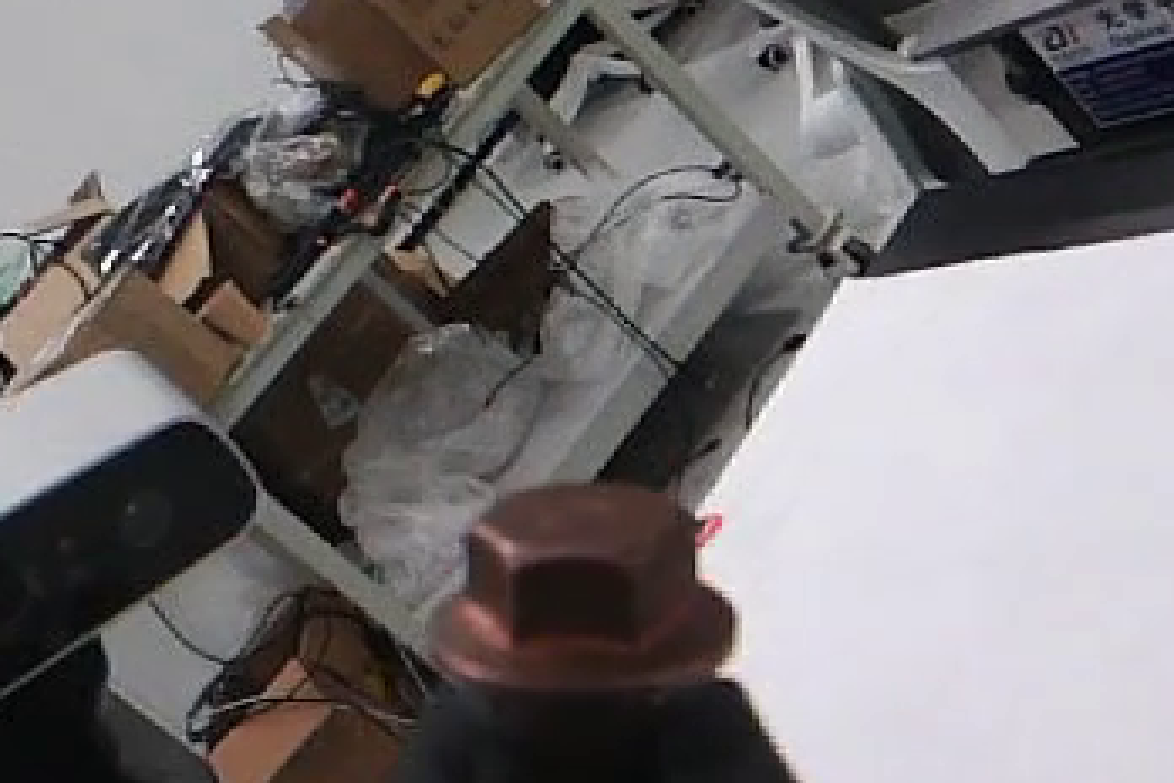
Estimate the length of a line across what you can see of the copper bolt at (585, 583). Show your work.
True size ~ 1.3 cm
Edge pixels: (585, 487), (585, 686)
Apparent size = 686 - 487 = 199 px
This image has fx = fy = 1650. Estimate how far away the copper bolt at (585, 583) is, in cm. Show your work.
Depth = focal length * true size / apparent size = 1650 * 1.3 / 199 = 10.8 cm
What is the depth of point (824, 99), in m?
1.710
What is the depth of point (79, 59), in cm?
394.8
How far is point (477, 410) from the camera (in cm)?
302.3
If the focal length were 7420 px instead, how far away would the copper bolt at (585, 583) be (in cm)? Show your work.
Depth = focal length * true size / apparent size = 7420 * 1.3 / 199 = 48.5 cm
